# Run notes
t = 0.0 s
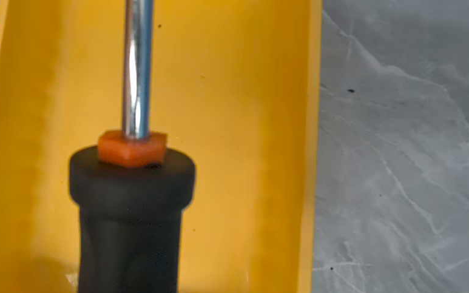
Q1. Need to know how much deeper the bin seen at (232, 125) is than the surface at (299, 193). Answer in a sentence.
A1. It's 5.9 cm farther away.

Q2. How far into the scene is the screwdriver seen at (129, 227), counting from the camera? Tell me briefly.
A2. 8.5 cm or so.

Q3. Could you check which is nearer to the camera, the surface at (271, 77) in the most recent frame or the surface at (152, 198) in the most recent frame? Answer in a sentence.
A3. It's the surface at (152, 198) in the most recent frame.

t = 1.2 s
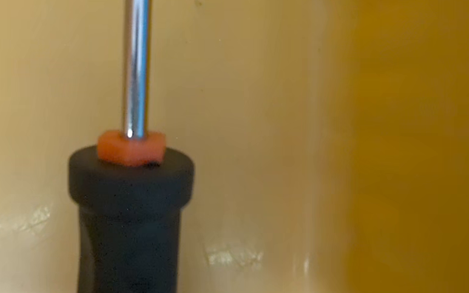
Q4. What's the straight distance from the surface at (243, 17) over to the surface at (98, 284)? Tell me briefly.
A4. 8.4 cm or so.

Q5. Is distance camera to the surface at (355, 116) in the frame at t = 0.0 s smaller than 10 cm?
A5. no

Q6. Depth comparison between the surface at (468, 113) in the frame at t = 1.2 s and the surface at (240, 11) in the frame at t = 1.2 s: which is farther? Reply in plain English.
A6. The surface at (240, 11) in the frame at t = 1.2 s, I'd say.

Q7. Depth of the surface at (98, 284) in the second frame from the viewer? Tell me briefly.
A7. Estimated at 8.2 cm.

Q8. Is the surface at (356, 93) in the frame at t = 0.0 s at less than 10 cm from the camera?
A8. no

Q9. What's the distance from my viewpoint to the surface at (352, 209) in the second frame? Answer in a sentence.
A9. I'd estimate 13.1 cm.

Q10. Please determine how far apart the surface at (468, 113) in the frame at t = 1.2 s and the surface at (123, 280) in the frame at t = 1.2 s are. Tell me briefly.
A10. Straight line: 7.7 cm.

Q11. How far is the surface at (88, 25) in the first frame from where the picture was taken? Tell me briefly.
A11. Around 25.9 cm.

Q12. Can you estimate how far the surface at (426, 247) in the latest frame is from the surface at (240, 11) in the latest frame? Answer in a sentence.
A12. The distance is about 7.4 cm.

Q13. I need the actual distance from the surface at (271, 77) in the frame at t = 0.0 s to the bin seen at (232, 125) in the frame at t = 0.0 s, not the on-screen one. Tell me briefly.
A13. Approximately 3.7 cm.

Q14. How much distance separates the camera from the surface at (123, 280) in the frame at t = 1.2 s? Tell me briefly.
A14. About 8.3 cm.

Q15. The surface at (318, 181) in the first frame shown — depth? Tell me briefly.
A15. 26.4 cm or so.

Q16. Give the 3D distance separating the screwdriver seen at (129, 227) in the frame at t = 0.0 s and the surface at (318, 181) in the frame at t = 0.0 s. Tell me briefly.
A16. Best guess: 19.1 cm.

